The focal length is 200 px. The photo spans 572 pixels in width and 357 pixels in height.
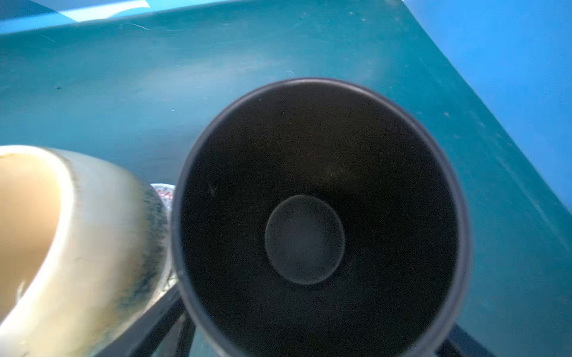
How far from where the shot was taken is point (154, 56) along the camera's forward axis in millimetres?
269

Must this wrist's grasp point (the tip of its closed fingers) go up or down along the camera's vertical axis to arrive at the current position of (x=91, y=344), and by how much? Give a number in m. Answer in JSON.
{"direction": "down", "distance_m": 0.018}

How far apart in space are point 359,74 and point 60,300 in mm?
278

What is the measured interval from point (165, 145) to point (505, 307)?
11.89 inches

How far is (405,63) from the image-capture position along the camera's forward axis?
24.6 centimetres

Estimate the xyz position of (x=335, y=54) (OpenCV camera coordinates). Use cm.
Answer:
(6.1, -13.2, 25.7)

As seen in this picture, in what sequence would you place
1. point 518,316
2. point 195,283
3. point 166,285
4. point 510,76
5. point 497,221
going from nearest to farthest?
point 195,283
point 166,285
point 518,316
point 497,221
point 510,76

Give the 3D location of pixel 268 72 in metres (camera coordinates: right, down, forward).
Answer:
(-0.024, -0.106, 0.247)

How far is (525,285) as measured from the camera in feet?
0.467

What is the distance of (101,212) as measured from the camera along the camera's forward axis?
83 millimetres

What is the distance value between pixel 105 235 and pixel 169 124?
0.526ft

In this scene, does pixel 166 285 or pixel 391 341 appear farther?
pixel 166 285

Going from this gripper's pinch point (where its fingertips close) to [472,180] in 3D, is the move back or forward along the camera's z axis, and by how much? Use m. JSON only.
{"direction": "forward", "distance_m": 0.084}

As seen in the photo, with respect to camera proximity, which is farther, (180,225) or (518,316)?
(518,316)

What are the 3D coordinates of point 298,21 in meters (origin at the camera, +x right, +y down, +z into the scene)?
(0.016, -0.195, 0.292)

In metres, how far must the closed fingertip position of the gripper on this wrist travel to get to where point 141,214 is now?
0.075

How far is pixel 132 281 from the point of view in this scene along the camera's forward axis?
0.295 ft

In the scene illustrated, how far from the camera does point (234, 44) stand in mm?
273

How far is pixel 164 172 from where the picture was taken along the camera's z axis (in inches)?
7.51

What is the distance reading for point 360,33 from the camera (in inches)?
10.85

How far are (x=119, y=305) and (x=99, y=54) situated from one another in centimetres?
32.9

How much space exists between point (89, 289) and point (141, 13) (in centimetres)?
39.2

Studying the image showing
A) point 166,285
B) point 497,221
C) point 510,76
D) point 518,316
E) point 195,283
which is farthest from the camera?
point 510,76

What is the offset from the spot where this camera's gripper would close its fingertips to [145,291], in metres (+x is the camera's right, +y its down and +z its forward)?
(-0.068, 0.007, 0.003)

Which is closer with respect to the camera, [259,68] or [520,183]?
[520,183]

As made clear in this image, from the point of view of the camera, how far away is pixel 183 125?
215 millimetres

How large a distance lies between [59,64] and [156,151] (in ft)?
0.706
